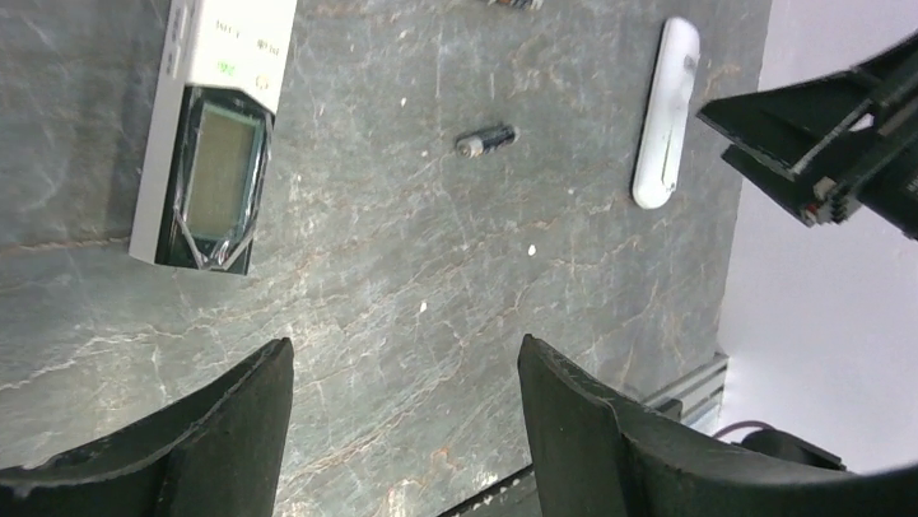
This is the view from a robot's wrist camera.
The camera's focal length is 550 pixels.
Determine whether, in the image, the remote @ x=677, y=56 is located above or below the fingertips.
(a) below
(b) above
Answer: b
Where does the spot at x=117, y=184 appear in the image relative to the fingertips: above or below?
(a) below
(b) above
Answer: b
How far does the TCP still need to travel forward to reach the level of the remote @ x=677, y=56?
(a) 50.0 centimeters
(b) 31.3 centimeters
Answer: b
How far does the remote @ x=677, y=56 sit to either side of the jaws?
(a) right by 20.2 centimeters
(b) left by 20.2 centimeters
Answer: a
